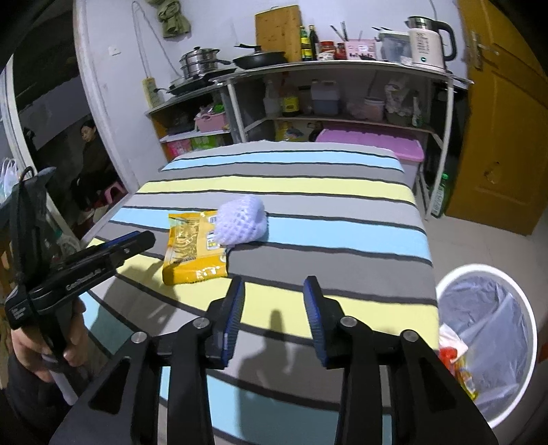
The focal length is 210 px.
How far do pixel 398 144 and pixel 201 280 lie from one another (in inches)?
40.24

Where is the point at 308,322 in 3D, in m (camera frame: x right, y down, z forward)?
(0.031, 0.081, 0.169)

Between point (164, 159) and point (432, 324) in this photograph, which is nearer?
point (432, 324)

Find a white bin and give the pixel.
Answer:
(486,346)

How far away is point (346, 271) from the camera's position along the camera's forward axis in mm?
200

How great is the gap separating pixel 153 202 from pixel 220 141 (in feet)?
2.988

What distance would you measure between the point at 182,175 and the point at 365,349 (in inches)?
19.34

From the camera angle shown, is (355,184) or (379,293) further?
(355,184)

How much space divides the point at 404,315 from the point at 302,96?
1.229m

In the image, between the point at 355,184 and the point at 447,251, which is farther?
the point at 447,251

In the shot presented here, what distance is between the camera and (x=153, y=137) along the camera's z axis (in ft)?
4.026

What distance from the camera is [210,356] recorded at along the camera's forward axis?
0.064 meters

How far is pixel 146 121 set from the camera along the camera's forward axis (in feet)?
3.676

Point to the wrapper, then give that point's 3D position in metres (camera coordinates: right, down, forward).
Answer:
(192, 246), at (-0.102, 0.022, 0.255)

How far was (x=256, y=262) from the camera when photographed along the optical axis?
23.0 centimetres

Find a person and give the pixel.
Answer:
(91,160)

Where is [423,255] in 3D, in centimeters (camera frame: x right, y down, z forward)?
(16.9, 2.9, 19.0)

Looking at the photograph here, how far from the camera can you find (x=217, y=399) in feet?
0.418

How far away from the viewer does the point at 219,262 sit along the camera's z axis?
0.228m

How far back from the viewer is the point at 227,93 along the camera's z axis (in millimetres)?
876
